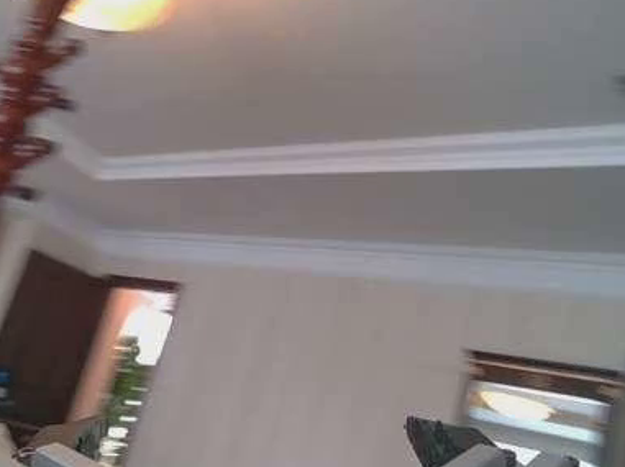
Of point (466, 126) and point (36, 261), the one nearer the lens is point (466, 126).
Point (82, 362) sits 17 feet from the camera.
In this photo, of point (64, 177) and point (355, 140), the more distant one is point (64, 177).
